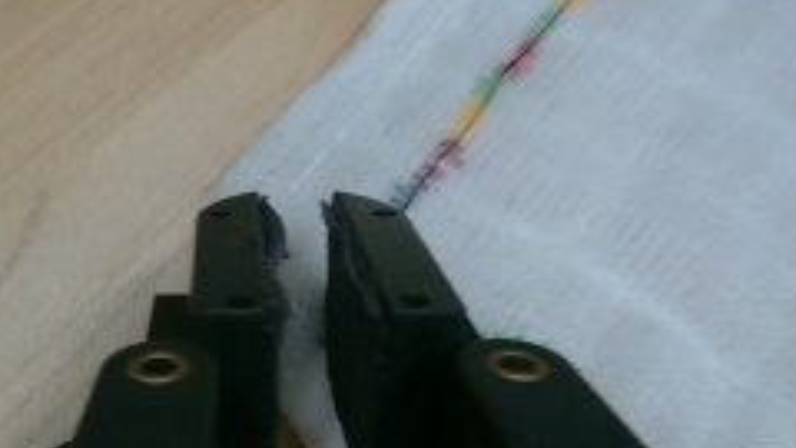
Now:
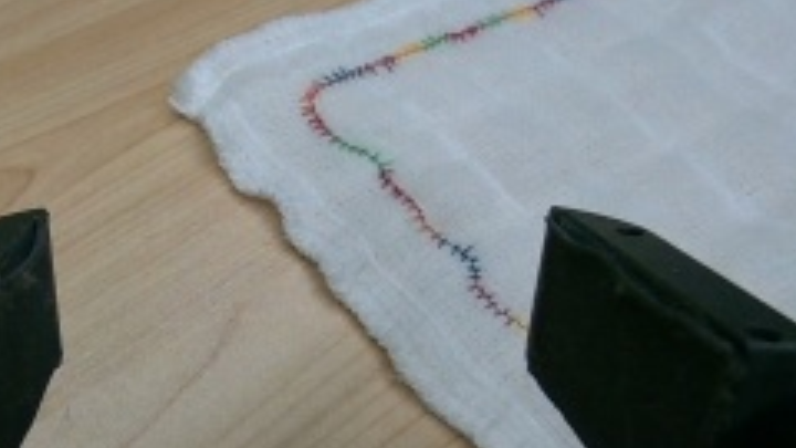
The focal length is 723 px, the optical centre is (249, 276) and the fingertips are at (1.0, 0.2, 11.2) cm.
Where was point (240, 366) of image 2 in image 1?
[49, 267]
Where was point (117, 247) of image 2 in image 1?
out of view
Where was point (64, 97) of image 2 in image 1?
out of view
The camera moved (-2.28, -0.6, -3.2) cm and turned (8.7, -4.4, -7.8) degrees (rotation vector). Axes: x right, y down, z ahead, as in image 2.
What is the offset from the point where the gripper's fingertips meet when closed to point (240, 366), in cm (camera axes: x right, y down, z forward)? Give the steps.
Match in image 1: (49, 267)
Lens distortion: small
Without the rotation = (49, 267) rotated by (-8.7, 4.4, 7.8) degrees = (102, 353)
Parallax in x = 102 − 240 = -138 px
Pixels from centre = 102 − 249 = -147 px
Depth = (focal length × move right − pixels from centre × move ahead) ÷ parallax = (723 × (-2.28) − (-147) × (-3.2)) ÷ (-138) = (-1648.44 − 470.4) ÷ (-138) = -2118.84 ÷ (-138) = 15.4 cm
Right of the camera = (x − centre x) × depth ÷ focal length = (240 − 249) × 15.4 ÷ 723 = -0.2 cm
Down from the camera = (y − centre y) × depth ÷ focal length = (366 − 276) × 15.4 ÷ 723 = 1.9 cm
From the fingertips = (right, down, depth) − fingertips = (-0.2, 1.9, 15.4) − (1.0, 0.2, 11.2) = (-1.2, 1.7, 4.2) cm
Between the fingers? no
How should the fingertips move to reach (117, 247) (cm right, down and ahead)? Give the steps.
Match in image 1: out of view, so can't triangulate
Depth ≈ 16.8 cm
Right of the camera = (x − centre x) × depth ÷ focal length = (117 − 249) × 16.8 ÷ 723 = -3.1 cm
Down from the camera = (y − centre y) × depth ÷ focal length = (247 − 276) × 16.8 ÷ 723 = -0.7 cm
From the fingertips = (right, down, depth) − fingertips = (-3.1, -0.7, 16.8) − (1.0, 0.2, 11.2) = (-4.1, -0.9, 5.6) cm
Between the fingers? no
